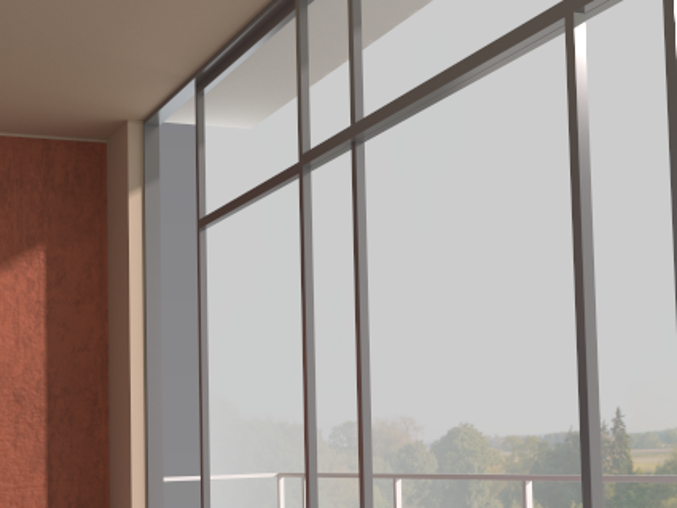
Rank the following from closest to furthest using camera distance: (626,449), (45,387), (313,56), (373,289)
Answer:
(313,56) → (45,387) → (626,449) → (373,289)

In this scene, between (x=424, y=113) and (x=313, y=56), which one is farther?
(x=424, y=113)

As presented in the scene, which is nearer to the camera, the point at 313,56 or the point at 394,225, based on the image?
the point at 313,56

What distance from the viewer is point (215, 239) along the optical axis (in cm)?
2680

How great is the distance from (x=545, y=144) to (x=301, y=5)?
19.4 m

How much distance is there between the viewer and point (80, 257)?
8834 mm

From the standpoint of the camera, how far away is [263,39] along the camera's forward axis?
657 cm

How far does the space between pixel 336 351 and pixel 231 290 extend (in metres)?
2.35

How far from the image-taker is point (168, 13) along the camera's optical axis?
645 cm

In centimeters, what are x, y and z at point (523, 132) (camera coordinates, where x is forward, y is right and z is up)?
(2515, 329, 216)

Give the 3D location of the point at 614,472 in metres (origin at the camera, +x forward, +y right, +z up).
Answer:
(23.87, 4.73, -3.76)

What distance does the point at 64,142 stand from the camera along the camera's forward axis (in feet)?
29.2

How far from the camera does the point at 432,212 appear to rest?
25511 mm

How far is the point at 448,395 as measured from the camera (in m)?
25.0

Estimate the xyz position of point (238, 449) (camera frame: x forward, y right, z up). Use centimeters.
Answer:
(2614, -182, -360)

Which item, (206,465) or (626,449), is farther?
(626,449)

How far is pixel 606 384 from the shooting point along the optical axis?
24098 mm

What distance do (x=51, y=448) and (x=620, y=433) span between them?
16745mm

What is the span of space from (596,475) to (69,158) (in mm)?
5832

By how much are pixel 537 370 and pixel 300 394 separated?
4.42m

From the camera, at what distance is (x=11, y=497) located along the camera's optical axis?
8.50 m

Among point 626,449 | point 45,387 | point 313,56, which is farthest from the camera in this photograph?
point 626,449

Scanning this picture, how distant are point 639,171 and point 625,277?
6.21 feet
